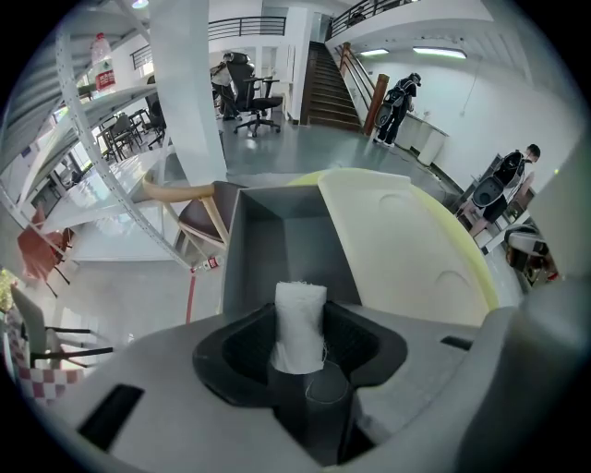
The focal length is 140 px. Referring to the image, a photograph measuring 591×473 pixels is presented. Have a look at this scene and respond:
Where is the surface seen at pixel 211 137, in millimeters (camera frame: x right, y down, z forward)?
(-514, -587, 659)

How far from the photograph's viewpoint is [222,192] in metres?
0.693

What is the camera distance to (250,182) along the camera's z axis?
1.039m

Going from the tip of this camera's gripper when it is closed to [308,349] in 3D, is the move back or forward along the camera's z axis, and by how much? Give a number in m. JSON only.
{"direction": "back", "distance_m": 0.024}

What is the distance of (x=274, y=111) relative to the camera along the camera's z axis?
271.8 centimetres

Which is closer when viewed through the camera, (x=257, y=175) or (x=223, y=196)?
(x=223, y=196)

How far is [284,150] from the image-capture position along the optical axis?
1435 mm

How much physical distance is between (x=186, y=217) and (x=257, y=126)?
5.634ft

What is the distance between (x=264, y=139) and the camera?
1579 mm

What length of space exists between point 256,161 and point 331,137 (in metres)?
1.412

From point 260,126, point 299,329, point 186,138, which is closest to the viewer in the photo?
point 299,329

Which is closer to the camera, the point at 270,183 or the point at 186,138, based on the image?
the point at 186,138

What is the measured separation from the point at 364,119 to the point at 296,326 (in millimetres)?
3814

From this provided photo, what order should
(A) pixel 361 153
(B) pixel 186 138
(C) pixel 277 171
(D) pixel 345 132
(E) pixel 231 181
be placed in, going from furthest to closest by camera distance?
1. (D) pixel 345 132
2. (A) pixel 361 153
3. (C) pixel 277 171
4. (E) pixel 231 181
5. (B) pixel 186 138

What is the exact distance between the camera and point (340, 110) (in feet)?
7.508

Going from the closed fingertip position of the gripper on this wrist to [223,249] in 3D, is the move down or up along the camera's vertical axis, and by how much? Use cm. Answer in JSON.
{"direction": "down", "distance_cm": 5.3}

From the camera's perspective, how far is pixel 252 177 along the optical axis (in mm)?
1071

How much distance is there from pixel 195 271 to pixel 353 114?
3771 millimetres

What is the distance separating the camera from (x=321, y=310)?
9.6 cm

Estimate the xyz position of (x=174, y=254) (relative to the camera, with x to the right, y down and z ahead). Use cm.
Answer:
(-72.0, 11.5, 66.3)

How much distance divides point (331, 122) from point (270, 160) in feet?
6.442

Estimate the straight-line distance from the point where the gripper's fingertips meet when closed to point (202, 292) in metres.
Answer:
0.946

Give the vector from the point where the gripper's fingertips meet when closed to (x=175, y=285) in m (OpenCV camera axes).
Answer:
(-0.833, 0.289, 0.640)

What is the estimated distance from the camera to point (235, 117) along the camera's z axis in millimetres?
2262

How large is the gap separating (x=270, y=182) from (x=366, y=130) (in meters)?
2.766

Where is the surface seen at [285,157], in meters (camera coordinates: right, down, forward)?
(-0.114, -0.802, 1.335)

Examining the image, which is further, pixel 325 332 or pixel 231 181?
pixel 231 181
